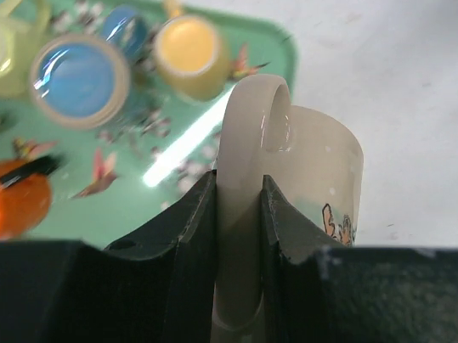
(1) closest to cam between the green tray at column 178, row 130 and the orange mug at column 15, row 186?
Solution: orange mug
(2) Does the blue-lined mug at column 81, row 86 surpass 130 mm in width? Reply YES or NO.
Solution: NO
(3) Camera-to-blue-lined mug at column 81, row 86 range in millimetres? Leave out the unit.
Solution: 279
